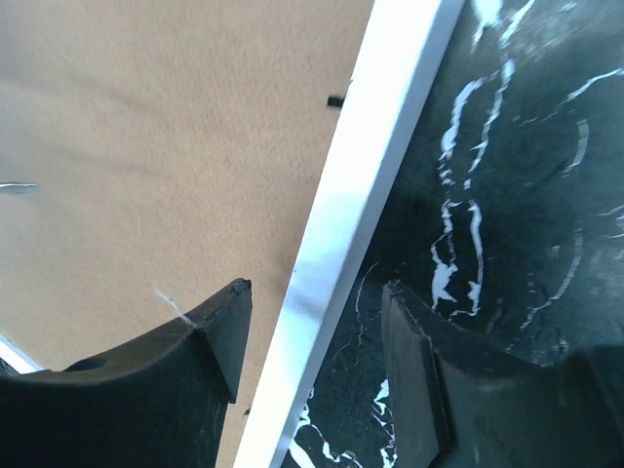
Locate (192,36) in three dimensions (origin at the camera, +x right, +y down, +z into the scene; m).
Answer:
(-0.043, -0.072, 0.157)

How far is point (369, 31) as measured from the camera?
4.70 inches

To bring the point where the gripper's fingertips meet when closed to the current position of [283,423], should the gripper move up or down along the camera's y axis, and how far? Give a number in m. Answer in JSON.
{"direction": "down", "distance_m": 0.068}

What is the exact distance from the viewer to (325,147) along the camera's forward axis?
5.68 inches

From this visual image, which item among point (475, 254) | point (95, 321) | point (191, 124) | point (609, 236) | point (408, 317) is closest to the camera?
point (408, 317)

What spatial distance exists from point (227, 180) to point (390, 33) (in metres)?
0.084

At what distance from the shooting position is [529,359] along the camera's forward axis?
0.152m

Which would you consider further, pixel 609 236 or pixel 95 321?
pixel 95 321

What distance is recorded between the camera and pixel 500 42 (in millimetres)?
126

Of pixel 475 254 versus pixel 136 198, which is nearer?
pixel 475 254

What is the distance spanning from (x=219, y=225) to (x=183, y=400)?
4.06 inches

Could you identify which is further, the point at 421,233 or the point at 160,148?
the point at 160,148

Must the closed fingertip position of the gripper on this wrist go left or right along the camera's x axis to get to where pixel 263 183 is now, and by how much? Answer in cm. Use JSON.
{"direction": "left", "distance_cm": 1.9}

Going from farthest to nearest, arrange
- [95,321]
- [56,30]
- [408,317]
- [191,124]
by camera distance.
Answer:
1. [95,321]
2. [56,30]
3. [191,124]
4. [408,317]

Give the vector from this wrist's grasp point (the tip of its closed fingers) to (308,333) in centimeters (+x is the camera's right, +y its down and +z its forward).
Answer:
(-0.2, 2.0, 1.8)

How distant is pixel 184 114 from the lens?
0.558 feet

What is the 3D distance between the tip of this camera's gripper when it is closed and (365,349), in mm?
55

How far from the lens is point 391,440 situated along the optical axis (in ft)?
0.644

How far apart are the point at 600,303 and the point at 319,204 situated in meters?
0.099

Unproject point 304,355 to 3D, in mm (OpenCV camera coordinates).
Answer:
(-3, 50, 173)

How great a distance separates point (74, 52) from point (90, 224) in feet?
0.272

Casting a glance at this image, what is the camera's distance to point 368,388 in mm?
194

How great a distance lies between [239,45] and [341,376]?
14.8 centimetres

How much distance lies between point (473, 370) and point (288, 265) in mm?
110

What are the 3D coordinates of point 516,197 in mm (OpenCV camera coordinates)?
(68, -12, 137)

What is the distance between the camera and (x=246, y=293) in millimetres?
140

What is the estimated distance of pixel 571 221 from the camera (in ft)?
0.430
